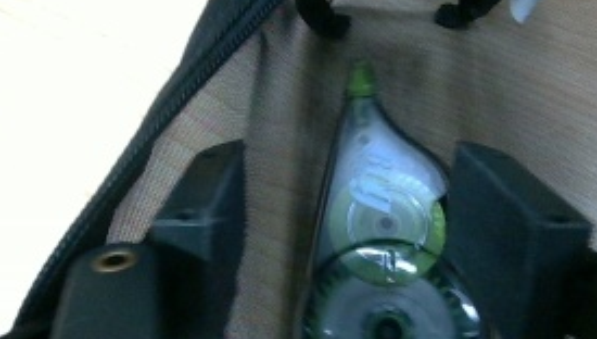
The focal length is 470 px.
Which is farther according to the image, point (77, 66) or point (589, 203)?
point (77, 66)

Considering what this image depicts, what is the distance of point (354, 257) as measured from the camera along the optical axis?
101mm

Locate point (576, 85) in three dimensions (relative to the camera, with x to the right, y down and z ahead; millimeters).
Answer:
(88, -26, 147)

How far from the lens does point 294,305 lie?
135mm

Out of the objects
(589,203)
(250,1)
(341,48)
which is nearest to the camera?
(250,1)

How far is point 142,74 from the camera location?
0.529ft

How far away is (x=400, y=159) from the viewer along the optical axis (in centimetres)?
10.9

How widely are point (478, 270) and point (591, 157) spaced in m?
0.081

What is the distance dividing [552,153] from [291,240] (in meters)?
0.083

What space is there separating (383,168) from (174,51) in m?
0.092

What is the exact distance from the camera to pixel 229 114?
0.504 ft

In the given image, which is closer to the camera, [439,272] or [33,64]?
[439,272]

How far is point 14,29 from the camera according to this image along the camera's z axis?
171 millimetres

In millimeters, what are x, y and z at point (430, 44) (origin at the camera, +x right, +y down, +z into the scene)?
(44, -42, 155)

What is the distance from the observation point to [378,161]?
110 millimetres

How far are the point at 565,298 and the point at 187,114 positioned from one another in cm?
12.0

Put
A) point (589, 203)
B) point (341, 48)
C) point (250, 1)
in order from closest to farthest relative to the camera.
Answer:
point (250, 1) → point (589, 203) → point (341, 48)

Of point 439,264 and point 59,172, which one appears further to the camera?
point 59,172

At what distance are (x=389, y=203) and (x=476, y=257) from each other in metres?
0.023

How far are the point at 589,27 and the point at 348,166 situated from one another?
0.104 meters

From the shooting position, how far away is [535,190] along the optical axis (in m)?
0.077

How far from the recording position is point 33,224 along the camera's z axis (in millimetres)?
148

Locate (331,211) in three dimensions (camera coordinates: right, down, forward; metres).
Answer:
(0.008, 0.010, 0.109)
